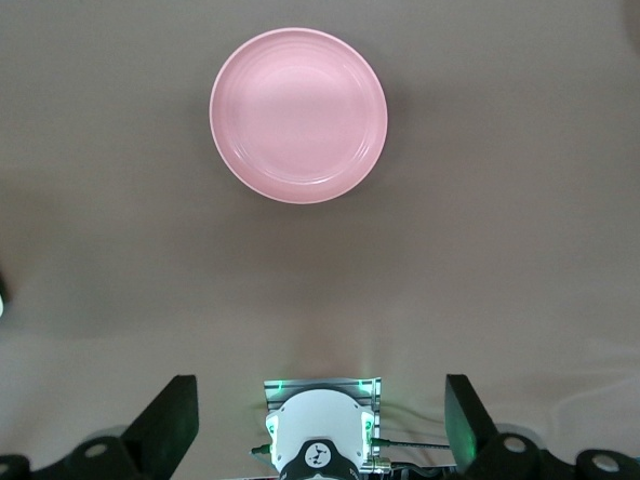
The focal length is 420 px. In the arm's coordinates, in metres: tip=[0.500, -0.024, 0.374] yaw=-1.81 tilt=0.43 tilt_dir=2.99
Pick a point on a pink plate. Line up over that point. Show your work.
Pink plate: at (300, 114)
Spot straight below the gripper: (325, 121)
Offset right in the picture ≈ -0.029 m
Offset up in the picture ≈ 0.009 m
Picture right, in the arm's axes = (cos(yaw), sin(yaw)) = (cos(-1.81), sin(-1.81)) = (-0.237, -0.972)
Picture up, in the arm's axes = (-sin(yaw), cos(yaw)) = (0.972, -0.237)
Move = offset right * picture right + offset up * picture up = -0.029 * (-0.237, -0.972) + 0.009 * (0.972, -0.237) = (0.016, 0.026) m
Target = tip + move = (0.500, -0.024) + (0.016, 0.026) = (0.516, 0.002) m
Length of the move = sqrt(0.016^2 + 0.026^2) = 0.031 m
Lined up before the move (within 0.02 m)? 0.031 >= 0.02, so no
